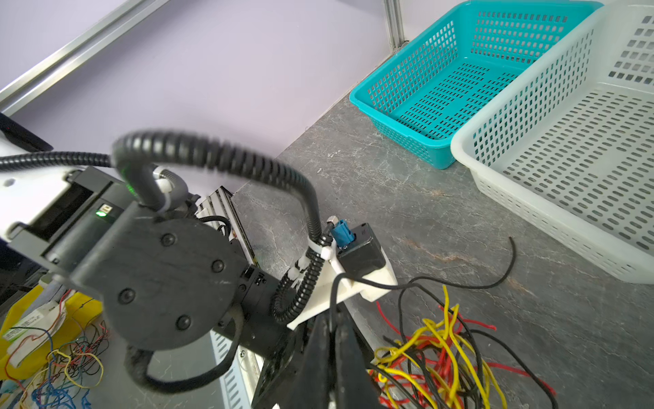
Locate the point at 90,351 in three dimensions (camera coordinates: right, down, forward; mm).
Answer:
(-552, 335, 527)

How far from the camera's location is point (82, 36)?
39.7cm

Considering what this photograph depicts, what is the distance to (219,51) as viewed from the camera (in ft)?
1.722

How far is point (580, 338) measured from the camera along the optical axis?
252mm

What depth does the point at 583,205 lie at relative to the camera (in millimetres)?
309

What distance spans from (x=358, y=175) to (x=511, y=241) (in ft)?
0.936

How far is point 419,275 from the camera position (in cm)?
35.1

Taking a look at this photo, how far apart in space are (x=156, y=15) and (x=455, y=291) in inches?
27.48

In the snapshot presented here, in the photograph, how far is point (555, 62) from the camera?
0.338 meters

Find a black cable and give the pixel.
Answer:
(460, 287)

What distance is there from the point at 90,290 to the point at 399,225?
381 millimetres

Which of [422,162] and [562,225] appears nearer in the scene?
[562,225]

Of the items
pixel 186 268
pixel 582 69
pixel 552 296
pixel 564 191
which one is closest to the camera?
pixel 186 268

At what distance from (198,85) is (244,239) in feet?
1.158

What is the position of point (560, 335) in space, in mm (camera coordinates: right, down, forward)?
(260, 148, 260)

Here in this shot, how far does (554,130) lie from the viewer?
377 mm

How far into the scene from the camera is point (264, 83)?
0.606m

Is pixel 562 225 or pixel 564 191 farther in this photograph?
pixel 564 191
